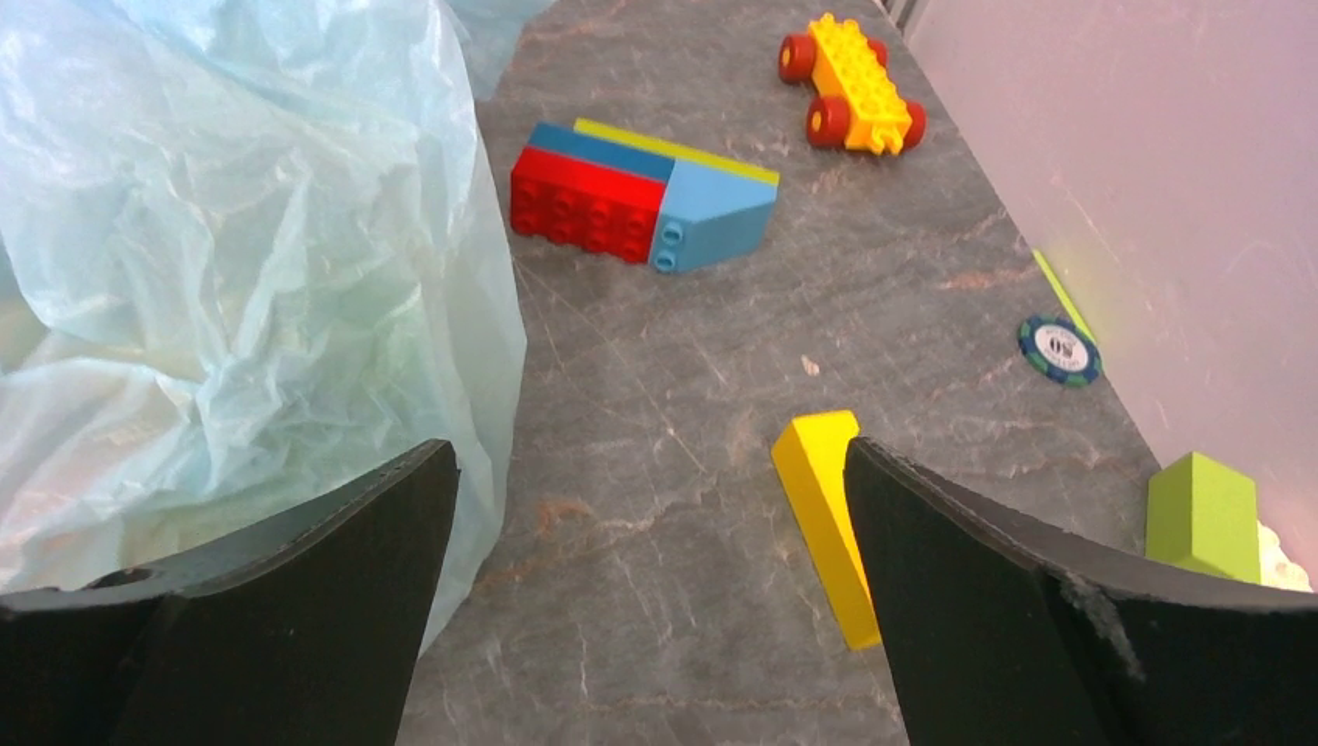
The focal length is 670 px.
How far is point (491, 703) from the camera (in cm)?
19.1
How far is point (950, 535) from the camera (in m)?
0.097
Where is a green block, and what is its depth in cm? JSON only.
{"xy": [1200, 529], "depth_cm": 24.0}
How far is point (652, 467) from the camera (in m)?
0.244
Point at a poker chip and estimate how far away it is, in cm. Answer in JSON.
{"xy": [1059, 350], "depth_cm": 31.2}
